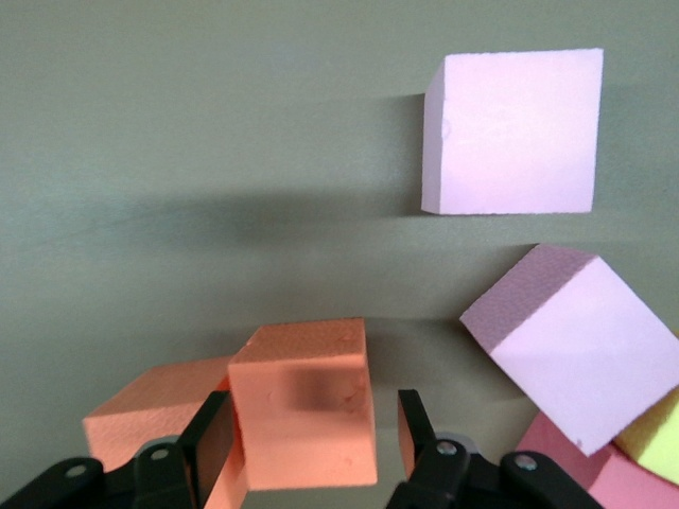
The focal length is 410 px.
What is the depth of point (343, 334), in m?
0.203
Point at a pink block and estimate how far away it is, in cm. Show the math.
Location: (562, 323)
Opposite edges: (525, 391), (631, 291)
Apparent size = sqrt((631 - 525)^2 + (391 - 291)^2) = 146 px
Actual size ≈ 5.8 cm
Depth = focal length * actual size / apparent size = 410 * 5.8 / 146 = 16.3 cm
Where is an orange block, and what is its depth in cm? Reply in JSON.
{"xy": [161, 402], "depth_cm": 18.7}
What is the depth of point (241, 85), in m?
0.219
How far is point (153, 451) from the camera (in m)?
0.112
